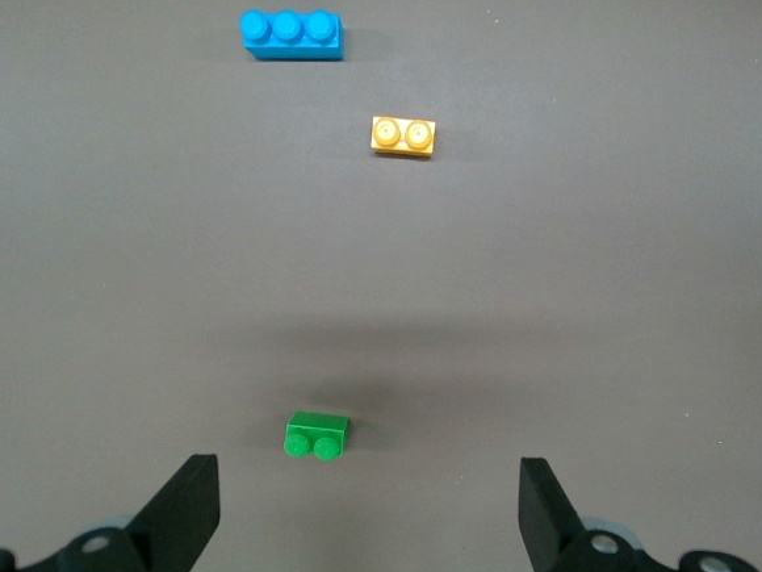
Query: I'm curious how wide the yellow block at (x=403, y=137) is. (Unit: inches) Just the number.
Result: 1.3
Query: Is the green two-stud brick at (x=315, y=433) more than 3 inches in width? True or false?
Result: False
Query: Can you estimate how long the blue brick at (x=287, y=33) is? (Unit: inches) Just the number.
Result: 3.7
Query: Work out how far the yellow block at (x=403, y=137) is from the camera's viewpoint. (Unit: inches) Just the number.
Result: 19.6
